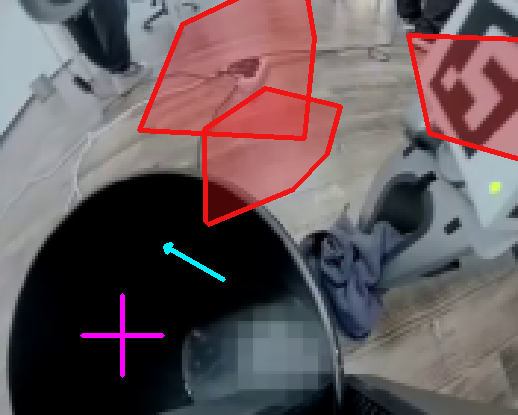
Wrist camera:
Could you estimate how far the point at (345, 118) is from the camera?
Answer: around 52.8 centimeters
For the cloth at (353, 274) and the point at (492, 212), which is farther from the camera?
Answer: the cloth at (353, 274)
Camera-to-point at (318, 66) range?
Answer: around 73.5 centimeters
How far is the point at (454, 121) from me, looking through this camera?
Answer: around 6.7 centimeters
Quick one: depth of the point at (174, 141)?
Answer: around 63.2 centimeters
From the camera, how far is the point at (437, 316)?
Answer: around 22.3 centimeters
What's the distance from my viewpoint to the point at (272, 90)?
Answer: around 67.5 centimeters
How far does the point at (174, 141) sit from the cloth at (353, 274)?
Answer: around 61.5 centimeters
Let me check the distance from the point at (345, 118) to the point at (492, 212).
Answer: around 54.9 centimeters
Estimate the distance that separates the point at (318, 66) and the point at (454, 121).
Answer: around 82.1 centimeters
